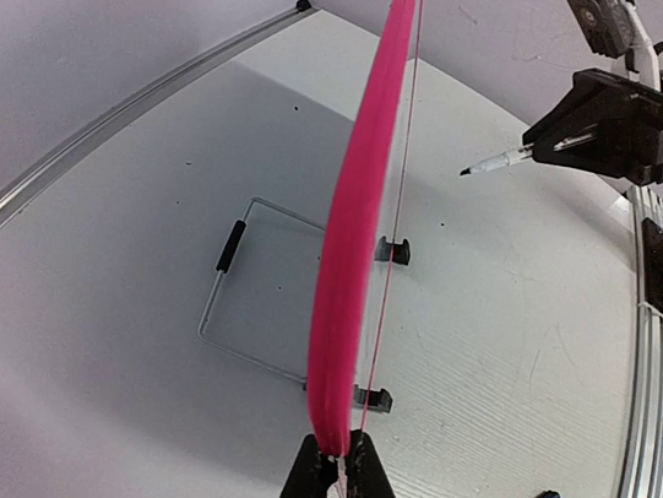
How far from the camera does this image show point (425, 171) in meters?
0.519

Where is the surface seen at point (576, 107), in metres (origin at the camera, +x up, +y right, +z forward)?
(0.098, 0.171, 0.245)

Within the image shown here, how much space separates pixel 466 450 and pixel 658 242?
1.735ft

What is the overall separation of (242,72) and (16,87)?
30.6 centimetres

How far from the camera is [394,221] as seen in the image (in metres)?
0.459

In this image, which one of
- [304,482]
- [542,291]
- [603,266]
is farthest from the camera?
[603,266]

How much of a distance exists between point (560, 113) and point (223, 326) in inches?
12.38

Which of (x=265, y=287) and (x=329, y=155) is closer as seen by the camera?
(x=265, y=287)

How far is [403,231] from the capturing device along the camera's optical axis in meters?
0.455

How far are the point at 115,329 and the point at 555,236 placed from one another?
0.543 metres

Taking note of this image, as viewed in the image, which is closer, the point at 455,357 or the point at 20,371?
the point at 20,371

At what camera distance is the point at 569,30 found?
1.789ft

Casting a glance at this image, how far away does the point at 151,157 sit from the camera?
1.390 feet

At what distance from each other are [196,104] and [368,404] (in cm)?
40.0

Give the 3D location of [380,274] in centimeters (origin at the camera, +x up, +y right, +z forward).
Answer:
(-2.5, 4.9, 41.7)

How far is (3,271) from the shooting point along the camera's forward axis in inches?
12.19

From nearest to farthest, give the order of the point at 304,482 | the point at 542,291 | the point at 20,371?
the point at 304,482 → the point at 20,371 → the point at 542,291

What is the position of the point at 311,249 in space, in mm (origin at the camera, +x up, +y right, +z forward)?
(-1, -19, 411)

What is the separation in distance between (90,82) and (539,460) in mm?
646

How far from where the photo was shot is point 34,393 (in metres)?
0.268

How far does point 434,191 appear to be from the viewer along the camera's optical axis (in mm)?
502

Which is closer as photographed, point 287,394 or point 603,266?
point 287,394

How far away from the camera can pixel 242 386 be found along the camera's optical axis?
32.3 centimetres
